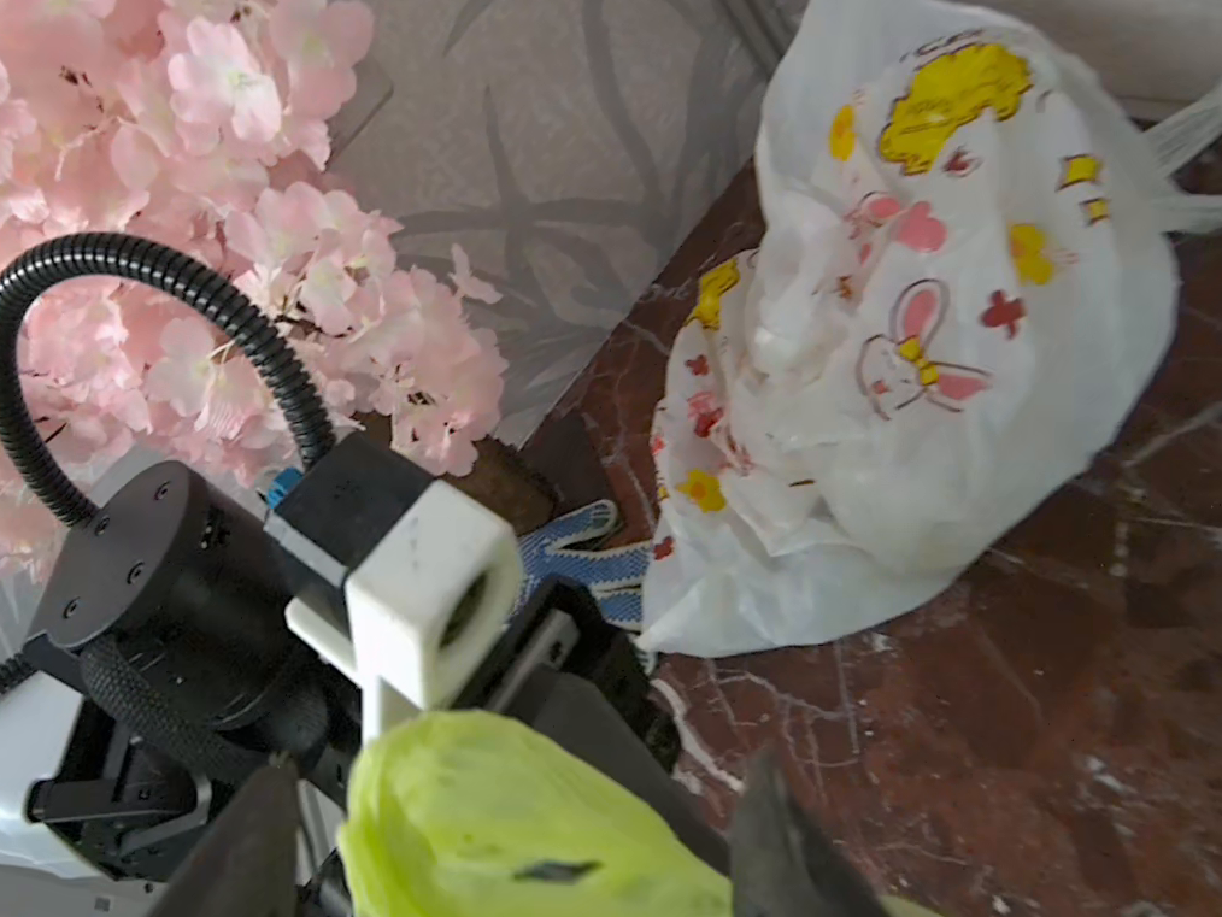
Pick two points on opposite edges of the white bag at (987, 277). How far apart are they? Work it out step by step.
Physical size ≈ 22.6 cm
Opposite edges: (760, 199), (1171, 341)
Apparent size = √((1171 − 760)² + (341 − 199)²) = 435 px
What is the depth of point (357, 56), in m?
0.285
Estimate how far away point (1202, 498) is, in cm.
39.7
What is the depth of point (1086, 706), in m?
0.382
